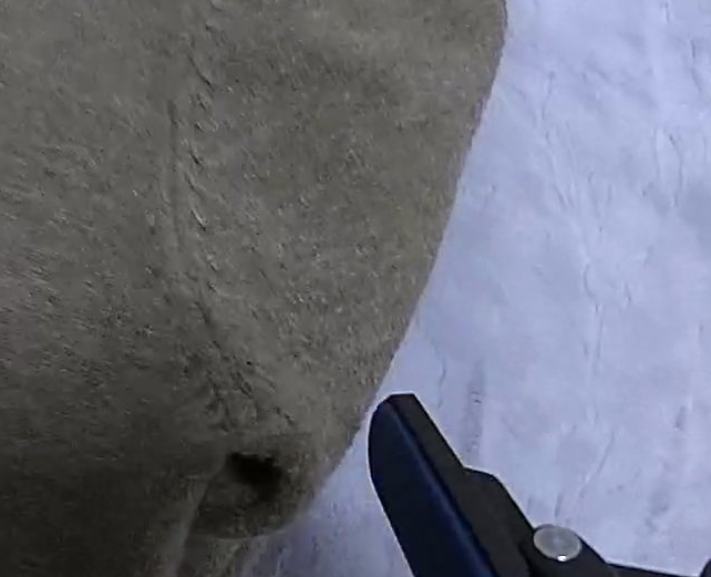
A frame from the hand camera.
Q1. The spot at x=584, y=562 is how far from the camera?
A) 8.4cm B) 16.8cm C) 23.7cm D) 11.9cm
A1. A

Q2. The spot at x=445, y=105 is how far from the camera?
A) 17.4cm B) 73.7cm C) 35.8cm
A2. A

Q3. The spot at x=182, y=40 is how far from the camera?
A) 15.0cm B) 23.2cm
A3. A

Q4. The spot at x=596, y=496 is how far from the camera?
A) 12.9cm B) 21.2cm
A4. B

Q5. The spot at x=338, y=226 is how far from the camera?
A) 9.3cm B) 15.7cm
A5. B

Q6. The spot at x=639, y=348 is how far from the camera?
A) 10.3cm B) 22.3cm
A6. B

